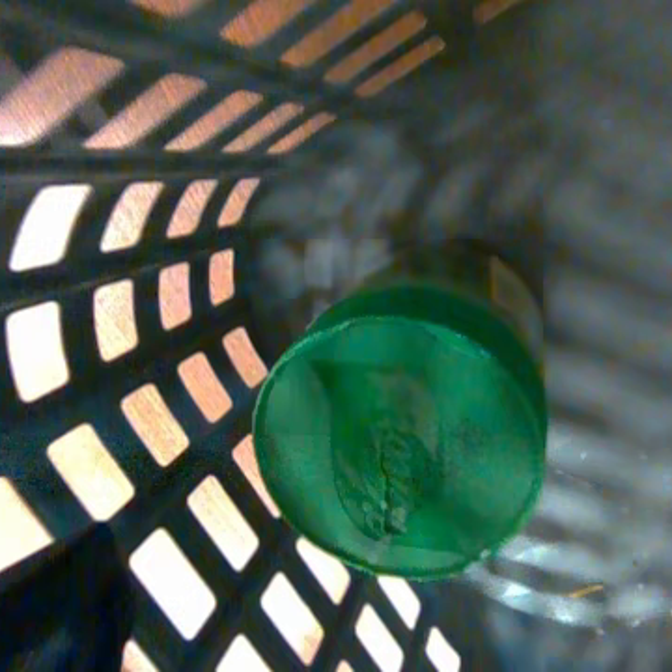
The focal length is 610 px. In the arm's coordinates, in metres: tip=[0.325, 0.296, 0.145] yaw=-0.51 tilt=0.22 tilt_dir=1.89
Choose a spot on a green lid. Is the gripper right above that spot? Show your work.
Green lid: pixel (400, 417)
Where the gripper would land: (450, 443)
Gap right in the image: about -0.011 m
Gap up in the image: about 0.005 m
Image right, in the arm's axes = (cos(yaw), sin(yaw)) = (cos(-0.51), sin(-0.51)) = (0.873, -0.488)
Image up, in the arm's axes = (-sin(yaw), cos(yaw)) = (0.488, 0.873)
Move = gap right * image right + gap up * image up = -0.011 * (0.873, -0.488) + 0.005 * (0.488, 0.873) = (-0.007, 0.010) m
Target = tip + move = (0.325, 0.296) + (-0.007, 0.010) = (0.318, 0.306) m
Distance to move = sqrt((-0.007)^2 + 0.010^2) = 0.012 m
Lined up (within 0.02 m)? 0.012 < 0.02, so yes
